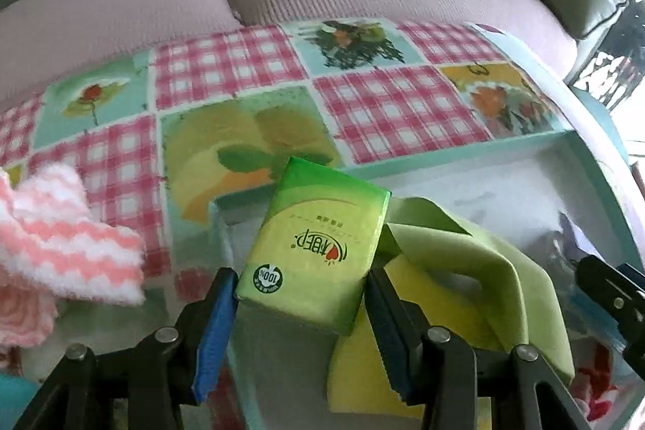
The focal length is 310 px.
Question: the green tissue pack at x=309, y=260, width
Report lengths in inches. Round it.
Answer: About 2 in

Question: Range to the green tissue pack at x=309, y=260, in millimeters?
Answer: About 114 mm

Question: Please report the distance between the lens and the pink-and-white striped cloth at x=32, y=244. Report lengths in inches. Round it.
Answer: About 4 in

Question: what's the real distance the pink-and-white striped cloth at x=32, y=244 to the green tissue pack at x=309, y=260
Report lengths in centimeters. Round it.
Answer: About 12 cm

